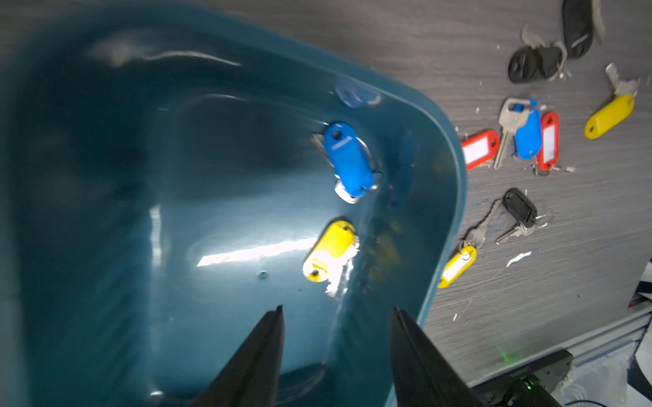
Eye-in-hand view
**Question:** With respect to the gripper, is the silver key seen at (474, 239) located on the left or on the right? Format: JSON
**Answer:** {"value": "right"}

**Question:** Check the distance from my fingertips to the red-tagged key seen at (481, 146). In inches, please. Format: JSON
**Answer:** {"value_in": 6.8}

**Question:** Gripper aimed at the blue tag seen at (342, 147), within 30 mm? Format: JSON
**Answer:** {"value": false}

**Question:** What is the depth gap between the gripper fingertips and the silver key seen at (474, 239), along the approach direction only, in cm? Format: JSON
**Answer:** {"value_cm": 11.0}

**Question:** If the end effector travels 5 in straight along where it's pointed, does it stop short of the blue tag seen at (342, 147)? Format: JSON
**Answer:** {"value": false}

